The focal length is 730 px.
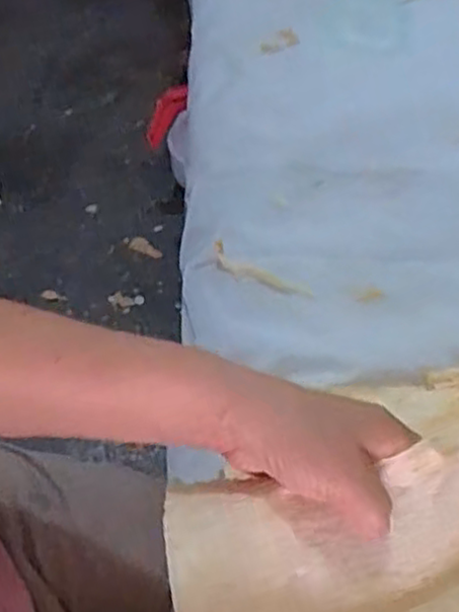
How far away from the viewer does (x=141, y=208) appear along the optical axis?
125.9 cm

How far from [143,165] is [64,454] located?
2.473 feet

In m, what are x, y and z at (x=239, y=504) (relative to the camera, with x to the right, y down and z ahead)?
(0.005, 0.103, 0.381)

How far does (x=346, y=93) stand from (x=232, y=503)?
1.294 ft

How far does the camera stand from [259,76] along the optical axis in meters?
0.642

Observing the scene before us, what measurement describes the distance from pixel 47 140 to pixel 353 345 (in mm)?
940

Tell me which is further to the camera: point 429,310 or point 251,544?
point 429,310

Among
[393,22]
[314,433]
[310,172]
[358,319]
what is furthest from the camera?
[393,22]

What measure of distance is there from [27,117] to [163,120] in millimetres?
299

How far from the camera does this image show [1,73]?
123.7cm

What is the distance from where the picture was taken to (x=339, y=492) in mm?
371

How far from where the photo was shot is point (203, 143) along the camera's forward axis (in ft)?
2.066

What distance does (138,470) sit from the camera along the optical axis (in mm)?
579

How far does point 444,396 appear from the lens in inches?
19.67

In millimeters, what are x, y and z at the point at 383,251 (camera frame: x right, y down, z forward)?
(120, -42, 568)

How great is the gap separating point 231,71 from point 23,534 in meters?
0.424

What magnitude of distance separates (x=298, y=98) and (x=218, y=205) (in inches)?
4.73

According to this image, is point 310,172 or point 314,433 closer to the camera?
point 314,433

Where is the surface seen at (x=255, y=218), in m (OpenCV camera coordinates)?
(0.021, -0.070, 0.581)

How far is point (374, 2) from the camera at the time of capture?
0.706 m

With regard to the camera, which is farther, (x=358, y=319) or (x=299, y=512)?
(x=358, y=319)

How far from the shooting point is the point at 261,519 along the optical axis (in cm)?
37.6

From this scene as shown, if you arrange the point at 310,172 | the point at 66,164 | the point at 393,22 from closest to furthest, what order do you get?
the point at 310,172 → the point at 393,22 → the point at 66,164
